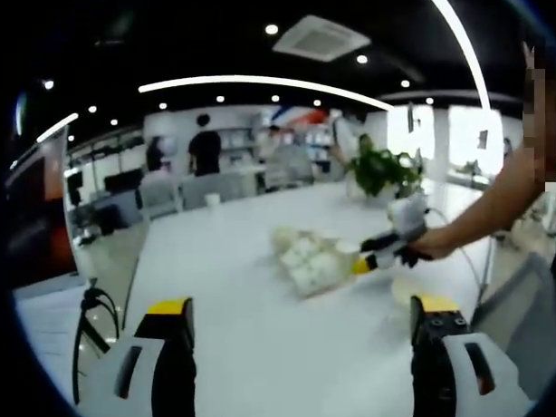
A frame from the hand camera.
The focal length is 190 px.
1. Out of pixel (316, 150) and pixel (200, 334), which is closer in? Tell me briefly.
Should be pixel (200, 334).
2. distance from camera to pixel (380, 309), in meters? Answer in a sentence.
Its depth is about 0.29m.
3. Pixel (198, 350) is how far from the camera, in meters? Tell me briefly.
Somewhere near 0.24m.
4. please estimate depth for pixel (378, 121)
(Unit: meters) Answer in a sentence.
That's 5.58m.
5. For this image, determine the depth of pixel (444, 99). (Unit: meters) Answer in a sentence.
It's 3.18m away.
6. Give me the range from the camera to pixel (428, 100). (Unit: meters) Answer in a sentence.
Its depth is about 3.38m.
